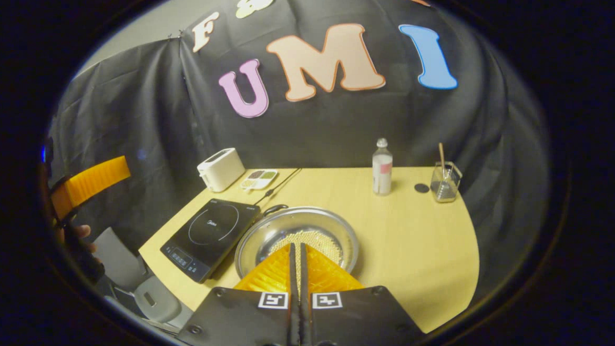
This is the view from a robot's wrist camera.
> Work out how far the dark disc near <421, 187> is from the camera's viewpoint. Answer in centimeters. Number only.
49.4
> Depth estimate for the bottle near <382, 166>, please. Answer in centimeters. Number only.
46.6
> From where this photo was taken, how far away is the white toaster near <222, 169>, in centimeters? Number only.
70.9
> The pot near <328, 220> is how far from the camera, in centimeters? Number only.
38.3
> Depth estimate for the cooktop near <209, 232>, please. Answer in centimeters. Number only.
40.6
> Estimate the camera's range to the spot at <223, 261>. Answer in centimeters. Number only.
36.1
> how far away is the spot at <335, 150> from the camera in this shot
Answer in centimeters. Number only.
68.8
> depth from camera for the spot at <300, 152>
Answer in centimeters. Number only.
74.1
